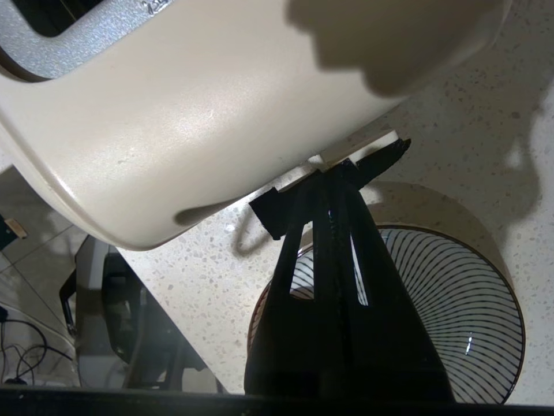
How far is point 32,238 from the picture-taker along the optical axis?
4.018ft

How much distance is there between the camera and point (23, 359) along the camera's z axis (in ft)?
4.33

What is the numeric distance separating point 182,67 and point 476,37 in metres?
0.06

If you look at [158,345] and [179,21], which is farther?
[158,345]

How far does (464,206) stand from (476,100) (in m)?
0.07

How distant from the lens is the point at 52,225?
1.21 meters

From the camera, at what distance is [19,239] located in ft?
4.04

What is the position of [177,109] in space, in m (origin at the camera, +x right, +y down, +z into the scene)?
(-0.021, -0.021, 0.082)

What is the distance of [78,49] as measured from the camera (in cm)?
8.2

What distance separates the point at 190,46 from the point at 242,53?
1.1 cm

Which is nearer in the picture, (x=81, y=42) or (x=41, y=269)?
(x=81, y=42)

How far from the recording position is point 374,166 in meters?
0.13

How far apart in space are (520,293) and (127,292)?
95.8 cm

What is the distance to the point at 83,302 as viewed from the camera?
1002mm

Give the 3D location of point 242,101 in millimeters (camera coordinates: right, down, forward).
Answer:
(-7, -23, 81)

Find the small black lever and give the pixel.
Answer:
(330, 181)

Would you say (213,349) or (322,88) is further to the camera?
(213,349)

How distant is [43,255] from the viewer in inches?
48.52
